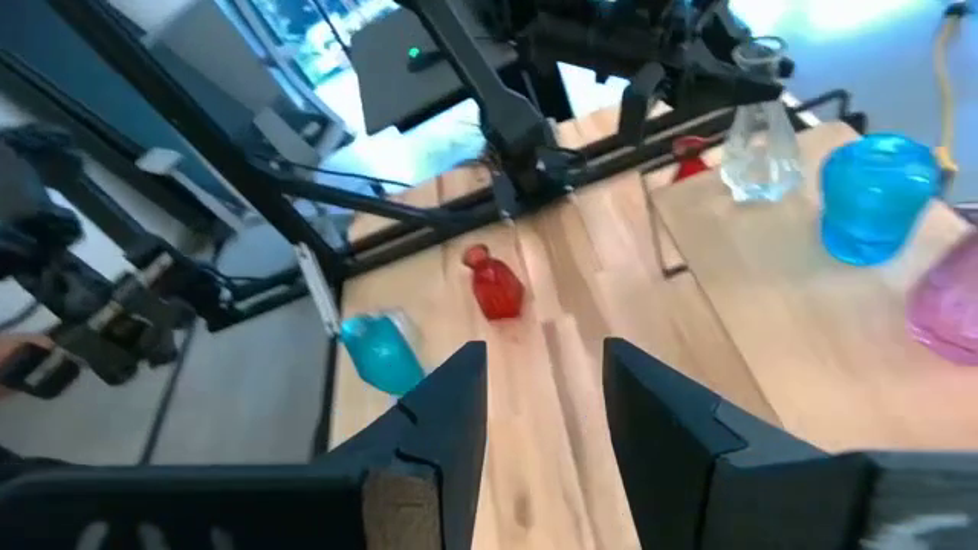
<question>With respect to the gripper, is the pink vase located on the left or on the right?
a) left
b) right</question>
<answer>b)</answer>
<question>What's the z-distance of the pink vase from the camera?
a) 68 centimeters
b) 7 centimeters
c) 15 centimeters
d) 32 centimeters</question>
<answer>d)</answer>
